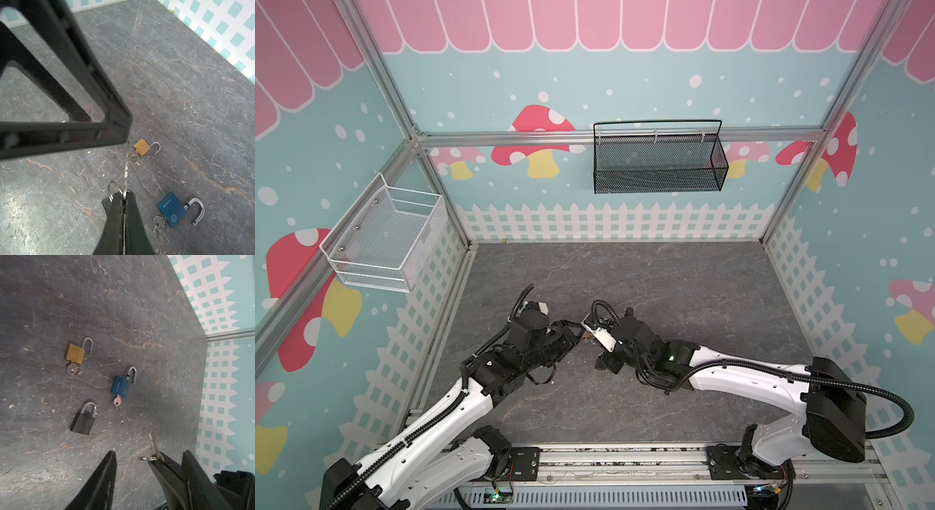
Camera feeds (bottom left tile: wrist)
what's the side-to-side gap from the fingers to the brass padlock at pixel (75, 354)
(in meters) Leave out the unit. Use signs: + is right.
-0.113

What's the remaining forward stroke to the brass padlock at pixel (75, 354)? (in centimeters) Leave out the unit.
15.8

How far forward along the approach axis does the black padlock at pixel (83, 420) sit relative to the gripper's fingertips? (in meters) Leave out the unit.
0.121

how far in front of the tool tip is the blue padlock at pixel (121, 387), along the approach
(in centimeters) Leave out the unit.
19.6

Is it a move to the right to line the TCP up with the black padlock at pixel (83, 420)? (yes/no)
No

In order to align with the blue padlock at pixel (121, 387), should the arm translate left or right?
left

